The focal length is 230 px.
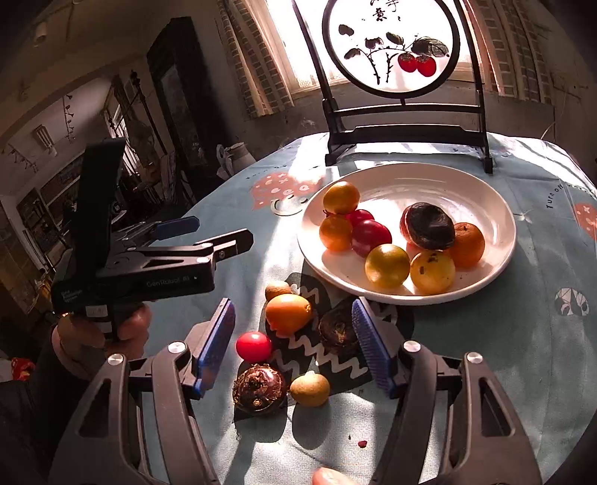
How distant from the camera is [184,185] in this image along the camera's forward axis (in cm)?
185.6

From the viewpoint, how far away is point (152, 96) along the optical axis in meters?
1.416

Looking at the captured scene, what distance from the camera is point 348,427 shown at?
11.8 cm

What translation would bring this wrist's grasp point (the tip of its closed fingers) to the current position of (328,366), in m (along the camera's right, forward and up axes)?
(0.025, 0.033, -0.061)

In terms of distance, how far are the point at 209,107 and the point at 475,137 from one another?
1.638 meters

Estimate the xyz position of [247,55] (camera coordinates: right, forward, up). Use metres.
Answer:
(-0.261, 0.914, 1.015)

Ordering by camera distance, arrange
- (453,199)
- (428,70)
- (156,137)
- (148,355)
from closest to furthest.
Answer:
(148,355), (453,199), (428,70), (156,137)

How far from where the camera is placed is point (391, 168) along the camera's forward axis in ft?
1.054

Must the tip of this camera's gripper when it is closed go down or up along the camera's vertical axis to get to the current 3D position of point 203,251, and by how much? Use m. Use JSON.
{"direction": "up", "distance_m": 0.031}

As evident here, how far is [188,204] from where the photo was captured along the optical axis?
6.198ft

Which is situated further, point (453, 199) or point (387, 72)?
point (387, 72)

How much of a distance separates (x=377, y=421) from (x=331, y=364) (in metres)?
0.062

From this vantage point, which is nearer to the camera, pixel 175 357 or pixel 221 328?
pixel 175 357

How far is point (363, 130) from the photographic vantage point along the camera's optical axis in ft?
1.516

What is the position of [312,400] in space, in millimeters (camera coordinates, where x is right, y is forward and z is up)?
(11, 128, -105)

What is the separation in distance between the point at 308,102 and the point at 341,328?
1.238 metres

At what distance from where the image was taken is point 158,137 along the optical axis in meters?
1.740

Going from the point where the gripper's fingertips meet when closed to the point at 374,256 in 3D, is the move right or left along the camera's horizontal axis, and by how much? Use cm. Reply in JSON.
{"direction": "right", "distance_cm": 6.3}

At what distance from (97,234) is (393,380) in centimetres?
16.7

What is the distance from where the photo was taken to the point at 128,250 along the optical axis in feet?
0.427

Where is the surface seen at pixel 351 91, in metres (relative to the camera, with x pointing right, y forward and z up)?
(0.272, 0.925, 0.742)

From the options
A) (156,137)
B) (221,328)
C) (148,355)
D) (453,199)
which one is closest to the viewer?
(221,328)

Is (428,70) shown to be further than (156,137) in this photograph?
No

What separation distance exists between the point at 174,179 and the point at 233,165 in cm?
102.5

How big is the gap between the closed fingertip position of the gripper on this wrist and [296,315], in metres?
0.059

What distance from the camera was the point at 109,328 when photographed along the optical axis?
0.425ft

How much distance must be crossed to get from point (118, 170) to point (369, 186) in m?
0.314
